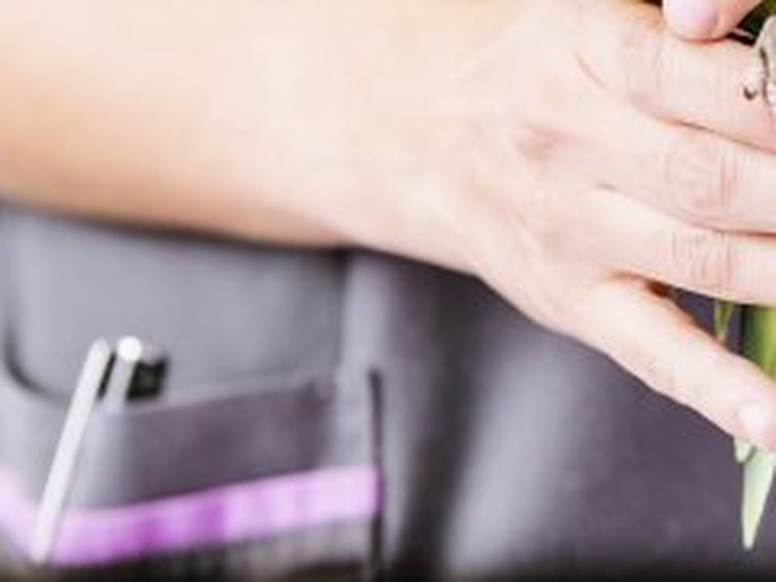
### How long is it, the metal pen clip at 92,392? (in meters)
0.043 meters.

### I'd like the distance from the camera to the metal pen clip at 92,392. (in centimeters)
55.2 centimeters.

